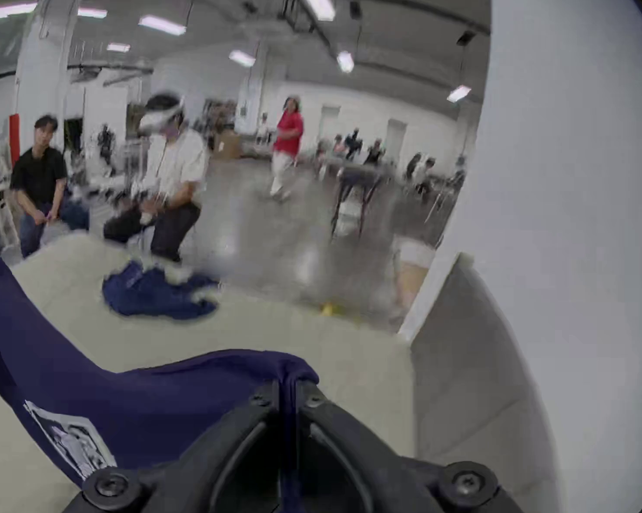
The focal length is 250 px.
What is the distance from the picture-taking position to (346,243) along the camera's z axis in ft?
9.59

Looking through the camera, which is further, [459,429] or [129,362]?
[129,362]

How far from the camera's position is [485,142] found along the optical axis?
824 millimetres

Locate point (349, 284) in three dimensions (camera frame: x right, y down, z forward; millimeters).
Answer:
(245, 239, 2134)

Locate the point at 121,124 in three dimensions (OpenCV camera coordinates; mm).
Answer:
(-3907, -2824, 3437)

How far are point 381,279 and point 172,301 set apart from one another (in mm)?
1903

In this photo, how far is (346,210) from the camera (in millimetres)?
2893

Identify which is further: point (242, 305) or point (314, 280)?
point (314, 280)

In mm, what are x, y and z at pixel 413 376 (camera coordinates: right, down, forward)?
(315, 386, 718)

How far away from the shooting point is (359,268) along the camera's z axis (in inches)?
95.19

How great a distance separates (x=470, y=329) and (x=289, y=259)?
194.5cm

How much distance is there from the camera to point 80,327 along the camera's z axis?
0.53 metres

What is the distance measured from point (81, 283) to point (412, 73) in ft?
27.13

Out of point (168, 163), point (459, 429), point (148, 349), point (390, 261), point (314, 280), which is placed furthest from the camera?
point (390, 261)

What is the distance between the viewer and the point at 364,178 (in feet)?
8.82

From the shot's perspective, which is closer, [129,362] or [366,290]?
[129,362]

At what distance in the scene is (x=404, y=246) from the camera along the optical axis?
10.115 feet

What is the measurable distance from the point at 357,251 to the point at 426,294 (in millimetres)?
1671

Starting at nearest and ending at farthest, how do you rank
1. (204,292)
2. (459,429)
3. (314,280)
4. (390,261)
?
(459,429)
(204,292)
(314,280)
(390,261)

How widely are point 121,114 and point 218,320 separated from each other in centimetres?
548.6

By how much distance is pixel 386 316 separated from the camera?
1.82 m

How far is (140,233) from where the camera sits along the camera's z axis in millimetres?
1202

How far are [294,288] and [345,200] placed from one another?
1.44 meters
